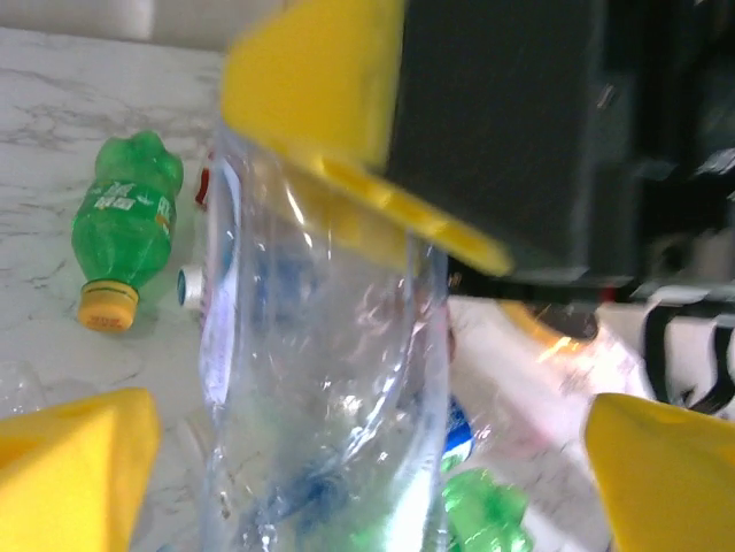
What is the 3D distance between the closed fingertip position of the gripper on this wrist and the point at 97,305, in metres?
0.229

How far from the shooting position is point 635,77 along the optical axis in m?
0.078

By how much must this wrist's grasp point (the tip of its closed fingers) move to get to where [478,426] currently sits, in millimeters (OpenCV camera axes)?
(94, 99, 285)

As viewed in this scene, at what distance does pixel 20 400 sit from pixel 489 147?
0.951 ft

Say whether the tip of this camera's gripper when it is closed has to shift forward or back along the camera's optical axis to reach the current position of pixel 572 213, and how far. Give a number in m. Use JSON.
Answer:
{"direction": "back", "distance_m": 0.029}

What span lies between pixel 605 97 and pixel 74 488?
0.106 m

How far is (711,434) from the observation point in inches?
2.90

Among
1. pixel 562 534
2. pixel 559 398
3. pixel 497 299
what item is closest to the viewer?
pixel 497 299

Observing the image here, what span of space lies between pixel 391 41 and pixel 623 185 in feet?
0.142

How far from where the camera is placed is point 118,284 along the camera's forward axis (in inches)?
10.63

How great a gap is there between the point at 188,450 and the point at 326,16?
26.6cm

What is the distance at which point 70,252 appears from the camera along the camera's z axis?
0.317 meters

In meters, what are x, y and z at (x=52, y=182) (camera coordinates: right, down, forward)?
(-0.246, -0.072, 0.348)

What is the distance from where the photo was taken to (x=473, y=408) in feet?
1.284

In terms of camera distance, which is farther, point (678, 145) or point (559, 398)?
point (559, 398)

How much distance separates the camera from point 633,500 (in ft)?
0.261

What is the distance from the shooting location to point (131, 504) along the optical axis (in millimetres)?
86

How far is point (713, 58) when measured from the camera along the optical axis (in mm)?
74

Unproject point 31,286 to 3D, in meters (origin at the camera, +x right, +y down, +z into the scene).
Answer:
(-0.217, 0.008, 0.289)

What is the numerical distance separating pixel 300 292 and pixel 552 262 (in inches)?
1.73

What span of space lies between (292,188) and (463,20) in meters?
0.038

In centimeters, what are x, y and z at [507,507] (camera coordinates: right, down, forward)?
(8.9, 14.7, 28.1)

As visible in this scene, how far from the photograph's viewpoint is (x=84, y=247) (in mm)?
283

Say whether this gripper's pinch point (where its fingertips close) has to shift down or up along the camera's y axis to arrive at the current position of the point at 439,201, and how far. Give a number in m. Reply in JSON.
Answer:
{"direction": "up", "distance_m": 0.040}

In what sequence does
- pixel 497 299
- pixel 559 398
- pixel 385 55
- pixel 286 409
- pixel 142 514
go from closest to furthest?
pixel 385 55 < pixel 286 409 < pixel 497 299 < pixel 142 514 < pixel 559 398

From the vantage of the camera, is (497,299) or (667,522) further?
(497,299)
